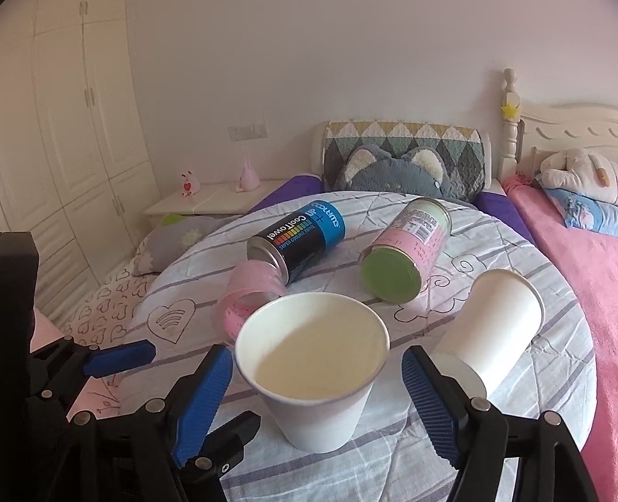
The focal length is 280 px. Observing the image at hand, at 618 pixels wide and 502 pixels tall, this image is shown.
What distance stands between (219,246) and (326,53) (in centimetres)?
115.3

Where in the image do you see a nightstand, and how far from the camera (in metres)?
(203, 201), 1.438 metres

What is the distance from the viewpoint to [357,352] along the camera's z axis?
145 millimetres

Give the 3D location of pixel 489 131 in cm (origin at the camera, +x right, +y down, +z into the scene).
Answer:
(78.7, -55.6, 96.6)

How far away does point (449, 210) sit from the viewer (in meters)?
0.436

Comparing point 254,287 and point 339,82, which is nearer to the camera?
point 254,287

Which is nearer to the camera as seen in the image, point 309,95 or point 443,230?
point 443,230

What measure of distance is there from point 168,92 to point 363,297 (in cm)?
188.0

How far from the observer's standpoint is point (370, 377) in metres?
0.106

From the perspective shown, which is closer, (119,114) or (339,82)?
(339,82)

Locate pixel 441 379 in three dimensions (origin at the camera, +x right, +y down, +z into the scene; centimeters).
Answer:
(4.6, 4.3, 8.0)

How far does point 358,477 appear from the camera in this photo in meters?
0.127

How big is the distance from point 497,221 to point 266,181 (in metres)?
1.301

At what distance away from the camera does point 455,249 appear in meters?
0.334

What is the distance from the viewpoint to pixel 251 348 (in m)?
0.137

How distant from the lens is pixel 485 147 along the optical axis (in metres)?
0.906

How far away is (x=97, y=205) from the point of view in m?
1.437

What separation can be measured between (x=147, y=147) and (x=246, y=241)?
6.256ft

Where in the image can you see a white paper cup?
(316, 374)

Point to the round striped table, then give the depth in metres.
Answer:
(411, 500), 0.106 metres
